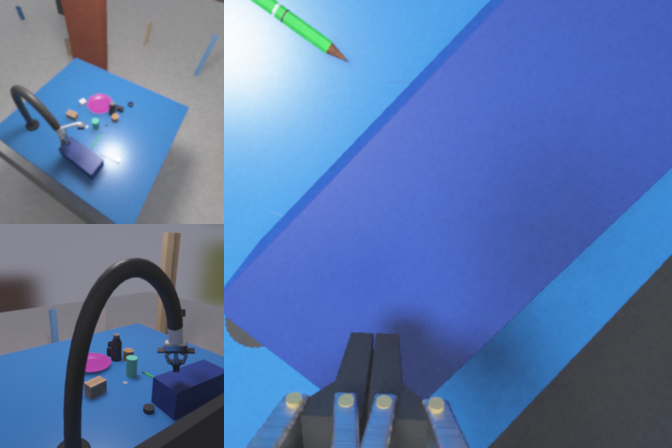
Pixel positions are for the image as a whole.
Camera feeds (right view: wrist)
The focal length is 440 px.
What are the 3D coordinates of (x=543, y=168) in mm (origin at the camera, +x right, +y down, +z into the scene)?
(41, -24, 195)

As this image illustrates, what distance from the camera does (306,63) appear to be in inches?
10.06

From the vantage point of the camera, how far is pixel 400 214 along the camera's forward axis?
18.7cm

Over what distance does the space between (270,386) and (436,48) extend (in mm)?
253

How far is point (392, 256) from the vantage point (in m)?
0.191

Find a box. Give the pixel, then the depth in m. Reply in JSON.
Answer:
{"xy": [505, 155], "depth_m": 0.191}

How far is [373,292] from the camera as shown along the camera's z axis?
0.635 feet

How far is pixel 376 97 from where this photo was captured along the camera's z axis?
269 millimetres

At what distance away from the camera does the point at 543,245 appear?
0.204m

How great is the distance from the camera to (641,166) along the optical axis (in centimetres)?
20.4

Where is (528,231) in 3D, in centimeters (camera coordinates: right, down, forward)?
(3.5, 0.3, 20.1)

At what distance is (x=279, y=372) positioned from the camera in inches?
11.79

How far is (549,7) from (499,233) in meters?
0.094
